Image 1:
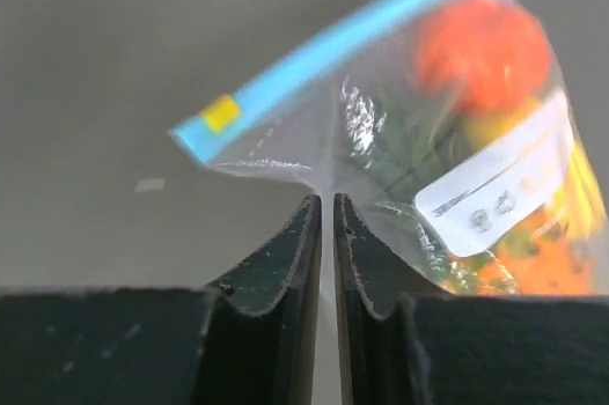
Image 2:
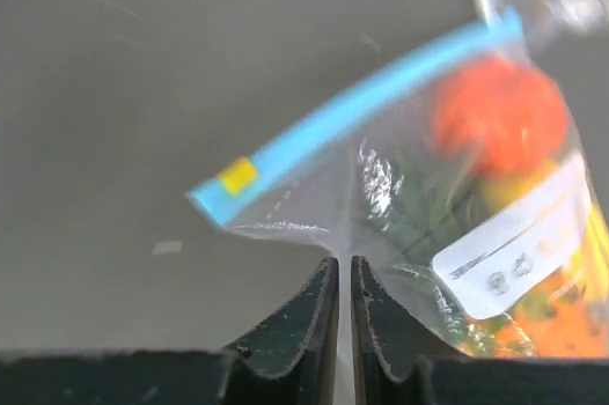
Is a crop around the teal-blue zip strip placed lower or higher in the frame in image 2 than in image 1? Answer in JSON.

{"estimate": "lower"}

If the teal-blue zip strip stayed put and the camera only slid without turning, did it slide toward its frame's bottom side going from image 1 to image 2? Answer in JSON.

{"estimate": "no"}

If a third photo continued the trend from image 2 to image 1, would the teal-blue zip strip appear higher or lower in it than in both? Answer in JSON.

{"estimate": "higher"}

